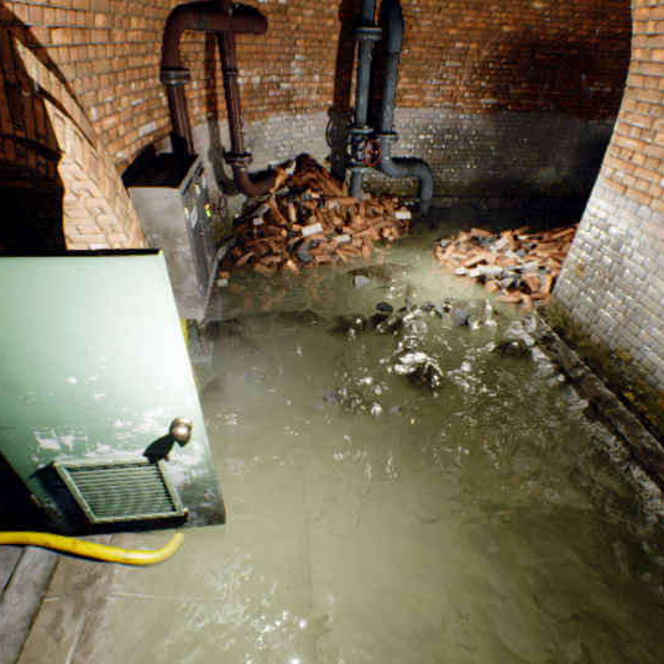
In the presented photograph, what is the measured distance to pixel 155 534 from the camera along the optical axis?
2.88 metres

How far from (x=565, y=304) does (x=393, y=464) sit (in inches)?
108

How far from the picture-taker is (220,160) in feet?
19.2

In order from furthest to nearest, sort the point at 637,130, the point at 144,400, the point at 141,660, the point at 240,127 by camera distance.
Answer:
the point at 240,127 → the point at 637,130 → the point at 141,660 → the point at 144,400

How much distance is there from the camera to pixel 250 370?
14.7 feet

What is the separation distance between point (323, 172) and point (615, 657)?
7228 mm

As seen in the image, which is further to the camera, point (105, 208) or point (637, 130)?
point (637, 130)

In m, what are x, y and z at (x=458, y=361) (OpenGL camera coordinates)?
(1.55, -0.37, -4.78)

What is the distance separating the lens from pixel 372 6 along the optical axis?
5850 mm

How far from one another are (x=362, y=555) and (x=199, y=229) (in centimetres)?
338

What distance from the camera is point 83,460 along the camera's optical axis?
2.29m

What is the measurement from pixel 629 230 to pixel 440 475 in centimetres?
289

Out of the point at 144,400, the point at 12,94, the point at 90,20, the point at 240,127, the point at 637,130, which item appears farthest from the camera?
the point at 240,127

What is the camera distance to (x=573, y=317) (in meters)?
4.40

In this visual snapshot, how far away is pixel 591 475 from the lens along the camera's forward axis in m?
3.48

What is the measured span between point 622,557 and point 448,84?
7781 millimetres

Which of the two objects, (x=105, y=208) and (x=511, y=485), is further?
(x=511, y=485)

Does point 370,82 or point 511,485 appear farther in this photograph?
point 370,82

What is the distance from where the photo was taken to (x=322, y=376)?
4383mm

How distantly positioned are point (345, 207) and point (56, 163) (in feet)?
18.7

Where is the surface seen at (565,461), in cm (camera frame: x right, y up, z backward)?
(222, -124, -365)

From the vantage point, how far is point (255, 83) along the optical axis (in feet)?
19.7

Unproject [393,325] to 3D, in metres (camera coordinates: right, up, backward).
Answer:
(0.78, 0.07, -4.93)
